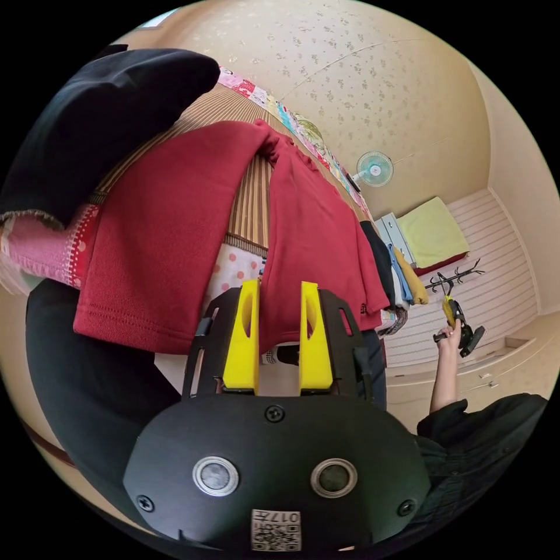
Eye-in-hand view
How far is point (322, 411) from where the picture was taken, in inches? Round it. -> Roughly 2 inches.
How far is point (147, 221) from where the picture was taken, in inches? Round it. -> Roughly 5 inches.
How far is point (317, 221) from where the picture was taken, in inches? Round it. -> Roughly 17 inches.
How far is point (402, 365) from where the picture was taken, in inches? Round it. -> Roughly 98 inches.
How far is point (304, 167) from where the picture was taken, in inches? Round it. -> Roughly 23 inches.
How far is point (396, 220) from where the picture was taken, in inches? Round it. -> Roughly 98 inches.
